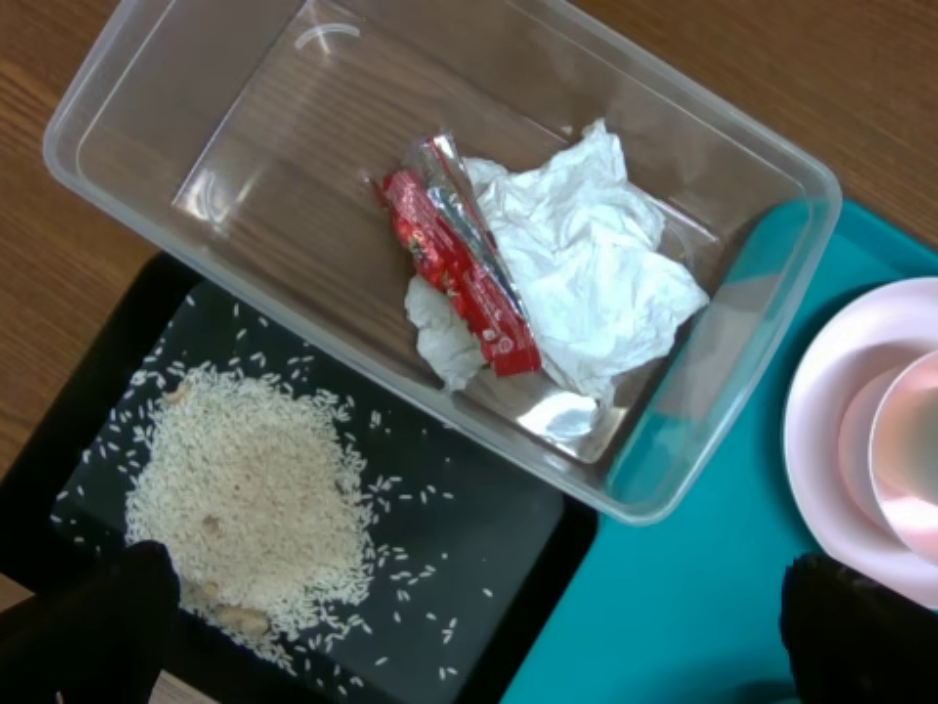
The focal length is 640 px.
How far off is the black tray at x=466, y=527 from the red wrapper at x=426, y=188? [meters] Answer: 0.188 m.
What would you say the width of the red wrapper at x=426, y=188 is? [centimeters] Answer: 3.9 cm.
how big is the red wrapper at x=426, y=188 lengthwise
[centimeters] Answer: 12.4 cm.
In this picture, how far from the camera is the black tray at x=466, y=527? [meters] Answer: 0.362 m.
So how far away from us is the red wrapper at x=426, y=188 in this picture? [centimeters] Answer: 32.2 cm.
